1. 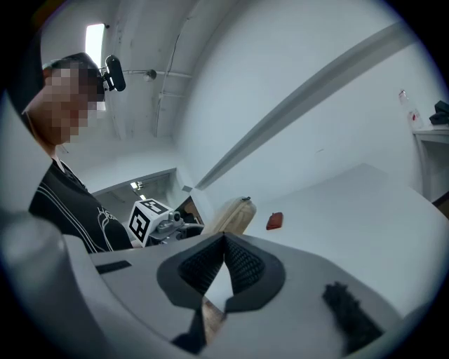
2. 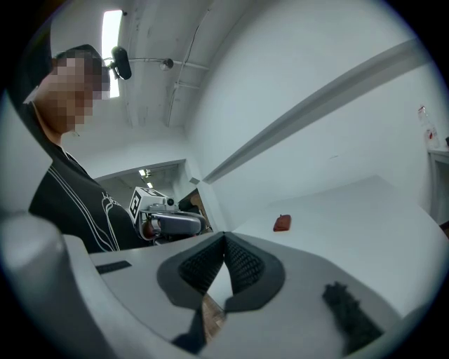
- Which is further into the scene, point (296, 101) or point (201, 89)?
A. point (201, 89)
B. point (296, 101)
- A
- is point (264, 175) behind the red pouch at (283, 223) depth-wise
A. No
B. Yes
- B
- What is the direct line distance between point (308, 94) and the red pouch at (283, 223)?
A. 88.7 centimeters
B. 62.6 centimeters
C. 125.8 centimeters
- A
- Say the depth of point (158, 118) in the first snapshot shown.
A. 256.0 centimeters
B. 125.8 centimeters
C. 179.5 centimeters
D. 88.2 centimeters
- C
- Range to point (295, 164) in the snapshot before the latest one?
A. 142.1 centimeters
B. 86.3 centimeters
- B
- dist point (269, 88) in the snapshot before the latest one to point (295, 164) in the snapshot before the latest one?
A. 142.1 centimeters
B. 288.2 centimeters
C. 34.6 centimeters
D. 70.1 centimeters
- D
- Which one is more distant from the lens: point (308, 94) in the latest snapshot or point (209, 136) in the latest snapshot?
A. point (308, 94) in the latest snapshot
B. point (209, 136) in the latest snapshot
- B
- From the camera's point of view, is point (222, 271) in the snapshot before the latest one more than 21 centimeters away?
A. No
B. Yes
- B
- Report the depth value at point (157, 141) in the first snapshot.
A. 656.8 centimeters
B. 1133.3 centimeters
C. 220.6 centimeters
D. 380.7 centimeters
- C
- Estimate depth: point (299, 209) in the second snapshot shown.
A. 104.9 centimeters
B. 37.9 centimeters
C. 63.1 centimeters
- C
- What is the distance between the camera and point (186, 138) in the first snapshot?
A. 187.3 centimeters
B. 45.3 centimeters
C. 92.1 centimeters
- A
